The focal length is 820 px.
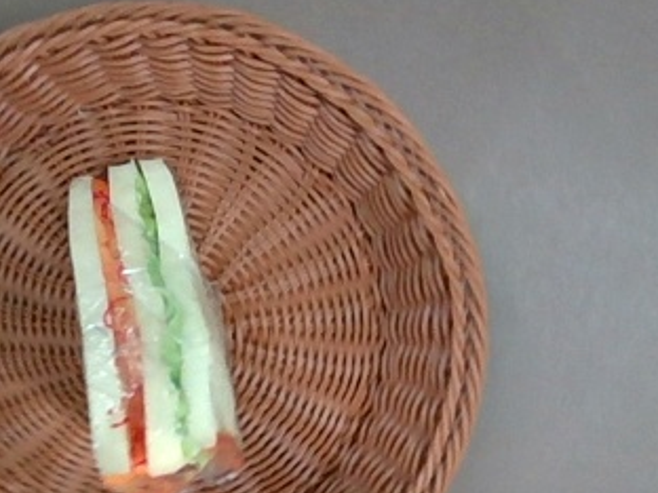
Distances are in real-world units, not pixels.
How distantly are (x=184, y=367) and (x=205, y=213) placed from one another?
102mm

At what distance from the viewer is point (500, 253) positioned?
0.416 metres

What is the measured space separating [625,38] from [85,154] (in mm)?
263

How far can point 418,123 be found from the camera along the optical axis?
0.407m

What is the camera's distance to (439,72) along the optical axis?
0.406 m

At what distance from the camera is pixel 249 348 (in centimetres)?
39.4

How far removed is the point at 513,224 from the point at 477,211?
19 millimetres

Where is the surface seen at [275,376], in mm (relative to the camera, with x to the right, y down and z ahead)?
(-27, 64, 398)

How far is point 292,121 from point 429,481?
17.3 centimetres

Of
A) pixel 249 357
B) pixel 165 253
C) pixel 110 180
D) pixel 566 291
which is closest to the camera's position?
pixel 165 253

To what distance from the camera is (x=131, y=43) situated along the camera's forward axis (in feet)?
1.135

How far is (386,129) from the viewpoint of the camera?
356 mm

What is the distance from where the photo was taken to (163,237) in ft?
1.126

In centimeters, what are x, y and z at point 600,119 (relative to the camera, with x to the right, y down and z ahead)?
(12.9, -6.1, 41.5)

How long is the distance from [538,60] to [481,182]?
0.063 meters

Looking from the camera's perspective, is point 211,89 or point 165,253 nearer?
point 165,253

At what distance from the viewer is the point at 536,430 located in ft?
1.398

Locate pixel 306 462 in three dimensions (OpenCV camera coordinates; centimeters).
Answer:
(-1.2, 10.9, 40.8)

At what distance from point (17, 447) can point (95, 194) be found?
5.59 inches

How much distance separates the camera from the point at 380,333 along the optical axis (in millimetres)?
408

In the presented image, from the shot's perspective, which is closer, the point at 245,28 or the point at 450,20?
the point at 245,28

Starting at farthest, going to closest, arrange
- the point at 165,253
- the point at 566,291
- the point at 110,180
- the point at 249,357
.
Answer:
the point at 566,291 > the point at 249,357 > the point at 110,180 > the point at 165,253
